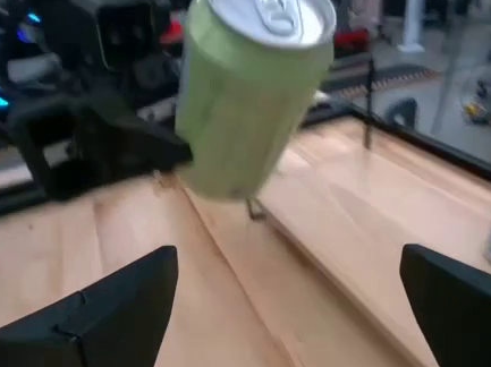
<question>Tell me the gap between the fingertips and the can near (257, 37). Tell me briefly.</question>
<answer>Around 8.1 cm to the can near (257, 37).</answer>
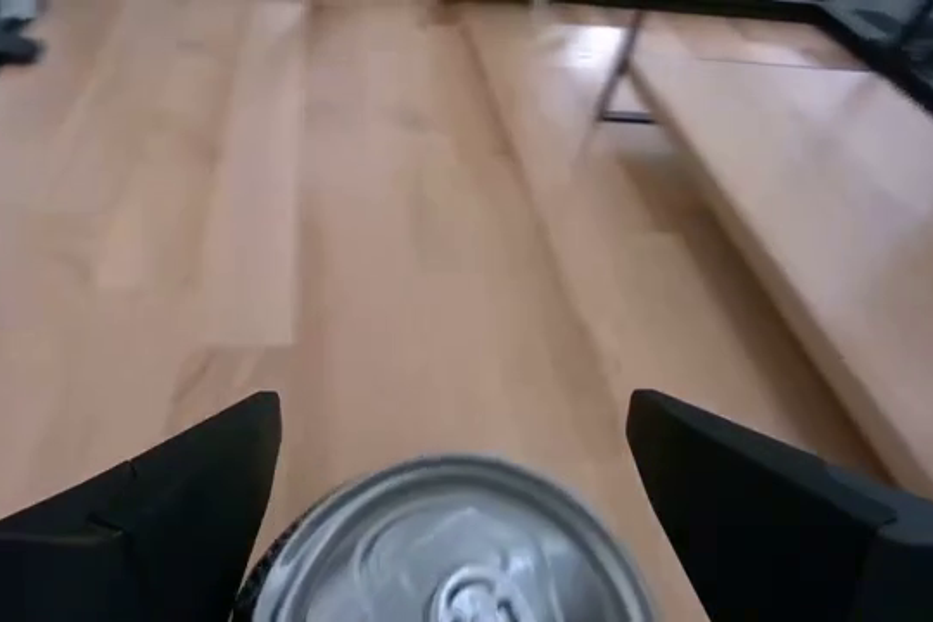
<question>Tell me the gap between the fingertips and the can. Tell me briefly.</question>
<answer>Around 3.1 cm to the can.</answer>
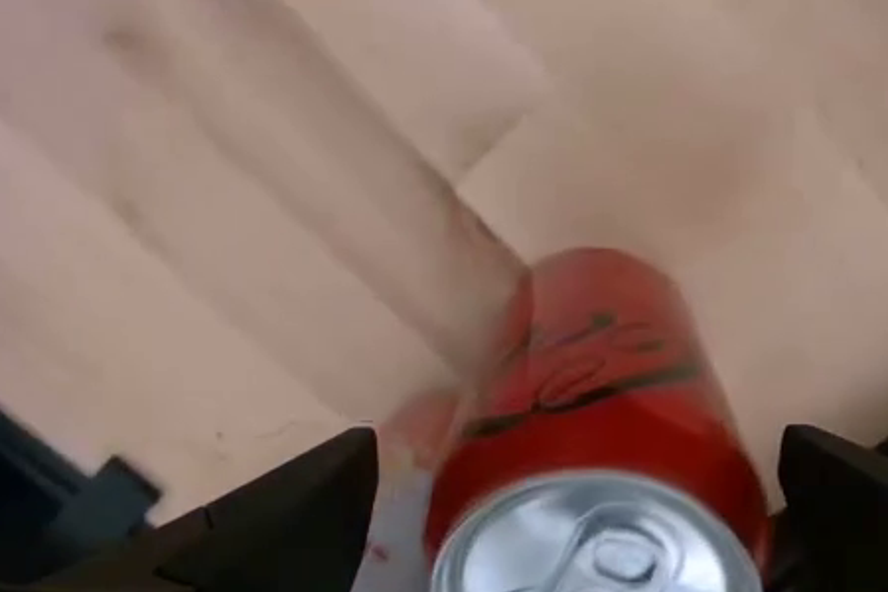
<question>Tell me the gap between the fingertips and the canned beverage. Tell me briefly.</question>
<answer>Around 2.1 cm to the canned beverage.</answer>
